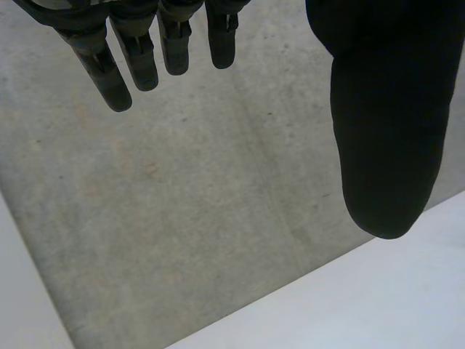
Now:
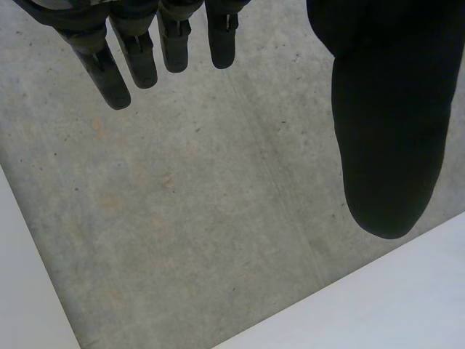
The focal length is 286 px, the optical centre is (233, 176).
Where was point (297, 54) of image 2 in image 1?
[286, 46]
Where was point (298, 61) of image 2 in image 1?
[287, 53]
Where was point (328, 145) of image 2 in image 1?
[312, 138]
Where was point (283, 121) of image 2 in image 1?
[270, 113]
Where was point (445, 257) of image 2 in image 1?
[417, 247]
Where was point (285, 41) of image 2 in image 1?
[273, 31]
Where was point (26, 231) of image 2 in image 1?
[9, 219]
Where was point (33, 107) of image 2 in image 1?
[14, 93]
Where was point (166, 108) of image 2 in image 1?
[153, 97]
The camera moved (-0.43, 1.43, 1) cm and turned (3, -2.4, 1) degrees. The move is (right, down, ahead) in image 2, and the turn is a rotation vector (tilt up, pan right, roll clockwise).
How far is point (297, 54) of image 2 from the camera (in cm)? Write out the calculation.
In image 1: (286, 46)
Lens distortion: small
Corrected for the turn = (286, 46) rotated by (-3, 2.4, -1) degrees = (295, 62)
Shift in y = 62 − 54 = 8 px, too small to triangulate
Depth by eye ≈ 74.7 cm
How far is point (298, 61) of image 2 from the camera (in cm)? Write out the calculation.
In image 1: (287, 53)
Lens distortion: small
Corrected for the turn = (287, 53) rotated by (-3, 2.4, -1) degrees = (296, 68)
Shift in y = 68 − 61 = 7 px, too small to triangulate
Depth by eye ≈ 74.7 cm
